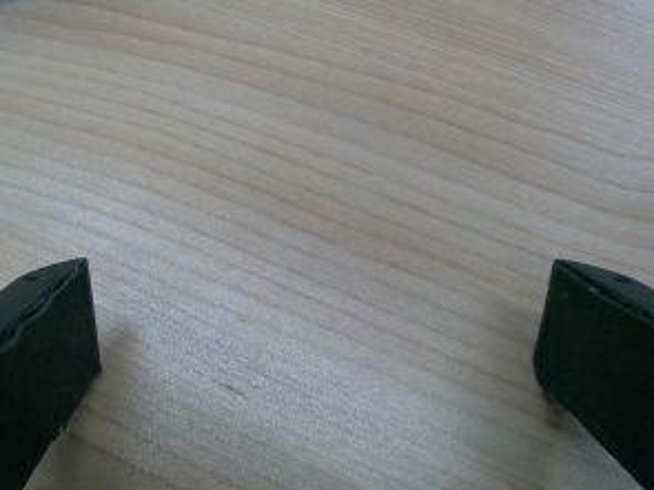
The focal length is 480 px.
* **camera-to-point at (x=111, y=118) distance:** 12.1 cm
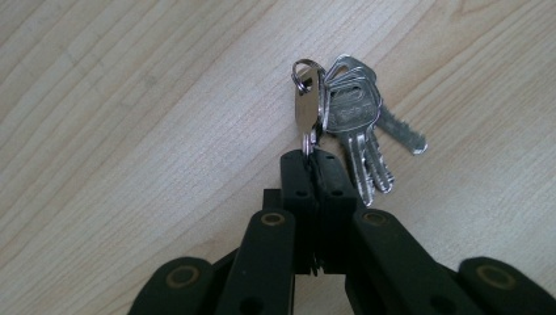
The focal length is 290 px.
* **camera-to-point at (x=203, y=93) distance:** 12.3 cm
